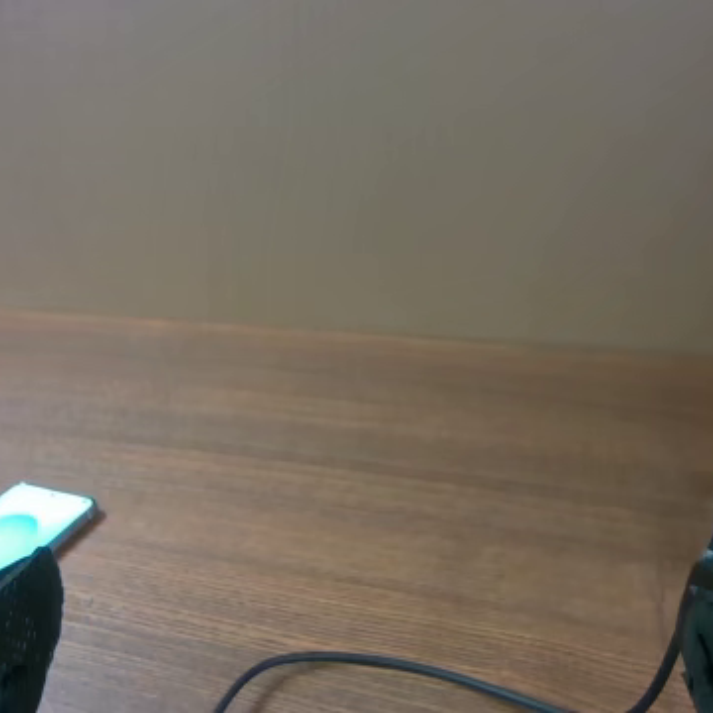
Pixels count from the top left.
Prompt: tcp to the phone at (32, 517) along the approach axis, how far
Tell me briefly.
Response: Looking down the gripper's axis, the fingertips are behind the phone at (32, 517) by 23.3 centimetres.

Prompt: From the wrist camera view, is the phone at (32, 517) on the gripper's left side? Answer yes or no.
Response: yes

